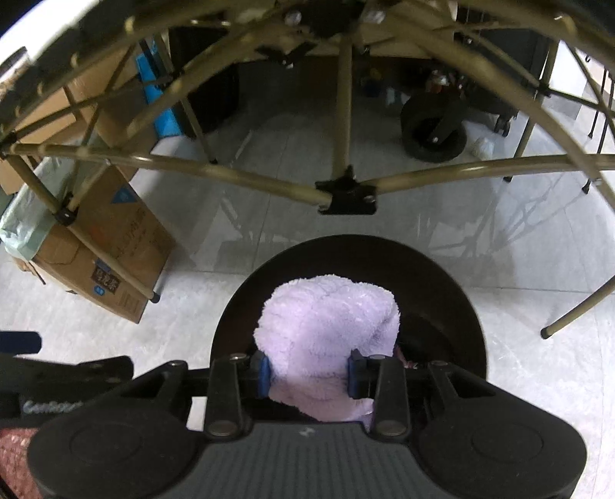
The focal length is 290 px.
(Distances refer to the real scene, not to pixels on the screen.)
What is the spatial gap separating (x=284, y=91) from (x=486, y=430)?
3.792ft

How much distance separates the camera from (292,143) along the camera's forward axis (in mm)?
748

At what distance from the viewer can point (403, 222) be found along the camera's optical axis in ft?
1.901

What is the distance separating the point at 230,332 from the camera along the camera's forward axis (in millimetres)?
237

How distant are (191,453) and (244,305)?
0.205 m

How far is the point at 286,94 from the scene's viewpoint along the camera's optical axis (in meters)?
0.907

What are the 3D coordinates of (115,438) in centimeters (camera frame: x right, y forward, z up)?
(-4.2, 4.4, -3.5)

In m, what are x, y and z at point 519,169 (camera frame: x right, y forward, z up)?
(0.158, 0.159, 0.080)

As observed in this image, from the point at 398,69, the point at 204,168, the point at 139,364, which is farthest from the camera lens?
the point at 398,69

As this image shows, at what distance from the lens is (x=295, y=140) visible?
2.473 ft

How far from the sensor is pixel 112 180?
409 mm

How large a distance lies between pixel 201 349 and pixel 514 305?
0.620 metres

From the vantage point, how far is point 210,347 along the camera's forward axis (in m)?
0.507

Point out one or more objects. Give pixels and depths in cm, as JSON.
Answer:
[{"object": "round black bin", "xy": [454, 291], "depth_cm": 21.9}, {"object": "black wheeled cart", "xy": [434, 133], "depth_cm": 56.4}, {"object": "fluffy lilac cloth", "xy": [326, 326], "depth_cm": 11.7}]

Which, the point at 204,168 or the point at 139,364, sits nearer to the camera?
the point at 204,168

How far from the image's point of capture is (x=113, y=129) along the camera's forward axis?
2.128 feet

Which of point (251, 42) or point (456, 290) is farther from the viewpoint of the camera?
point (456, 290)

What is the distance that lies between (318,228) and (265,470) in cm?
57.1
